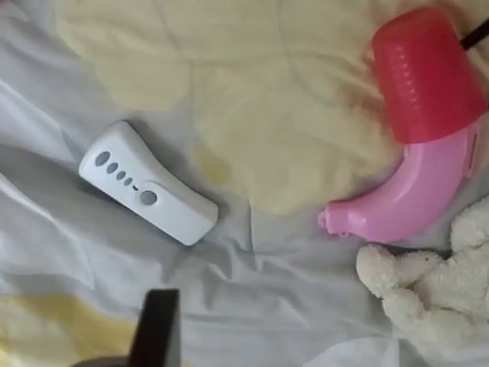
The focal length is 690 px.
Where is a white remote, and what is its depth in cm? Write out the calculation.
Pixel: (121, 168)
Edge pixels: (95, 142), (199, 238)
Span in the image = √((199 − 95)² + (238 − 142)²) = 142 px
True span ≈ 12.9 cm
Distance from the camera = focal length × true span ÷ span in the image = 690 × 12.9 ÷ 142 = 62.7 cm
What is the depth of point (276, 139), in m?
0.604
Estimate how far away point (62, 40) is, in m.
0.552
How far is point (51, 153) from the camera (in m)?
0.609
